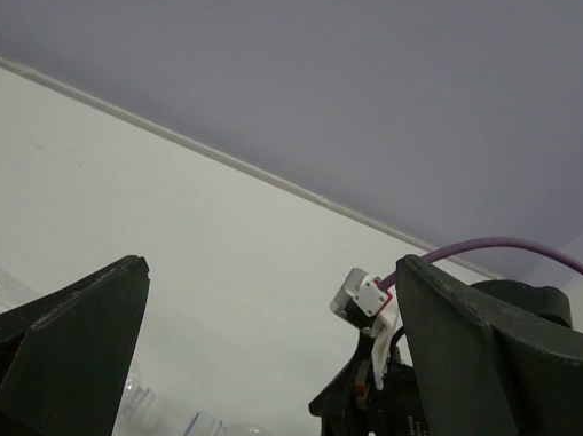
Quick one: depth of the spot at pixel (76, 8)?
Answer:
About 0.637 m.
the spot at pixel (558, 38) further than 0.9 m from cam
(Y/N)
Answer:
N.
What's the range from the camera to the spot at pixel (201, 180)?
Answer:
About 0.717 m.
